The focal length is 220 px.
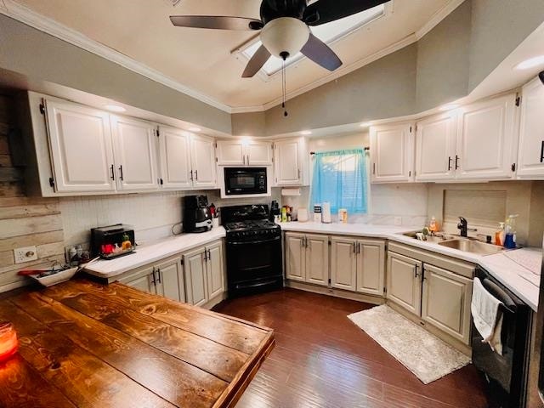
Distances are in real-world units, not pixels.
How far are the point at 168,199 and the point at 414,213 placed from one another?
3294mm

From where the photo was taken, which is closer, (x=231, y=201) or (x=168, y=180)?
(x=168, y=180)

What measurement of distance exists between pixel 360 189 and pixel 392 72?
149 centimetres

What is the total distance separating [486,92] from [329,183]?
1972 mm

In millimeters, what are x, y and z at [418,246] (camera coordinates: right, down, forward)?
(1477, 424, 2186)

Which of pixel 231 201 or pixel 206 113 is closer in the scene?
pixel 206 113

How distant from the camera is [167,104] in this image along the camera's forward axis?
227 centimetres

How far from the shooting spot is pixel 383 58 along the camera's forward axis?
8.22 feet

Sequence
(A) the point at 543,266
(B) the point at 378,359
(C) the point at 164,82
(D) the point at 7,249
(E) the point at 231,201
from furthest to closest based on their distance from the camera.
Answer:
(E) the point at 231,201
(C) the point at 164,82
(B) the point at 378,359
(D) the point at 7,249
(A) the point at 543,266

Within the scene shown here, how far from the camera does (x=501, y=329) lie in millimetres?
1311

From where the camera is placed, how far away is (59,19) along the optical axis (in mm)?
1426

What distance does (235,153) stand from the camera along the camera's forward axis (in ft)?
10.8

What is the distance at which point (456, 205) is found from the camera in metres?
2.50

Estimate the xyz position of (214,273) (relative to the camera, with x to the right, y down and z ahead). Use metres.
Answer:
(-0.73, 0.88, 2.75)

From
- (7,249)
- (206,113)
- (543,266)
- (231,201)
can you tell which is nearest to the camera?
(543,266)

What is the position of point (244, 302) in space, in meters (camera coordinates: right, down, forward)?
(-0.37, 1.31, 2.90)

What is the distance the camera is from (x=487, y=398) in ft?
5.08

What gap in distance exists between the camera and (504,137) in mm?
1799

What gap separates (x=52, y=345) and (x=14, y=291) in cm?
107

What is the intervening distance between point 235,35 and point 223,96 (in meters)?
1.06

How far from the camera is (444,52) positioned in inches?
79.1

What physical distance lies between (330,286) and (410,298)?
0.96 meters

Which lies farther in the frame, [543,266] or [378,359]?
[378,359]
